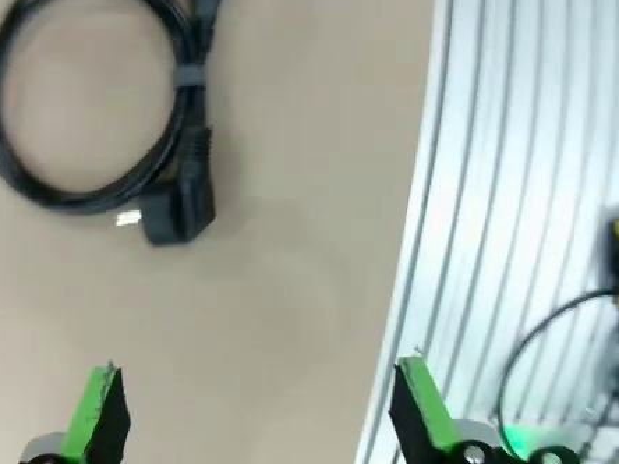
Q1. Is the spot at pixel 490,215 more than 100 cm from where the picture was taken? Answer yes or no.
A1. No

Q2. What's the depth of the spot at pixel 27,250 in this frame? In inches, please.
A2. 11.6 in

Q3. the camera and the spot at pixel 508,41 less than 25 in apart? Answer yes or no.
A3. Yes

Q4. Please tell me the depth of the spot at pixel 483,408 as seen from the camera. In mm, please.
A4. 474 mm

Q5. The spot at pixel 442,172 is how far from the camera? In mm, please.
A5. 432 mm

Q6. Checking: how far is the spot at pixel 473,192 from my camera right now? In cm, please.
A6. 43.5 cm

